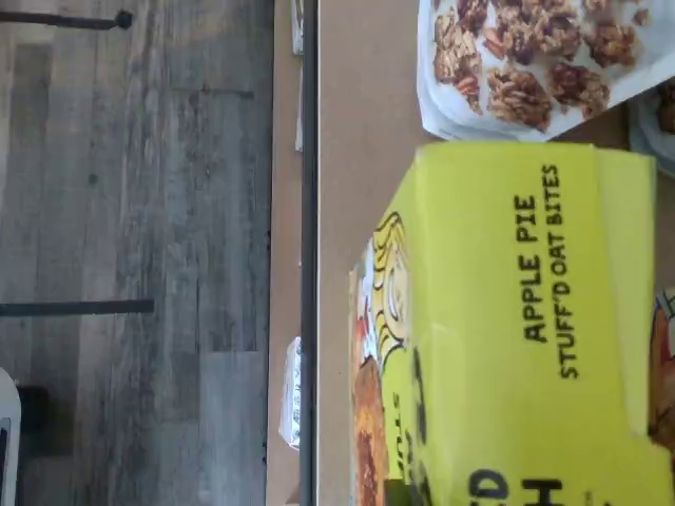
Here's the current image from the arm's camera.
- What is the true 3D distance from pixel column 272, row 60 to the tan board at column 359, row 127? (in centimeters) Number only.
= 85.1
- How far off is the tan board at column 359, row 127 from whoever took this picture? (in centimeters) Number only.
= 28.9
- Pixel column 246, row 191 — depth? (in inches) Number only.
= 40.5
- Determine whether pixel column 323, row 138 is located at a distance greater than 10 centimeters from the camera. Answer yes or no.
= yes
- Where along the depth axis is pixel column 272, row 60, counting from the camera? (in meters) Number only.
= 1.080
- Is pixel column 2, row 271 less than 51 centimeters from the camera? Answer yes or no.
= no
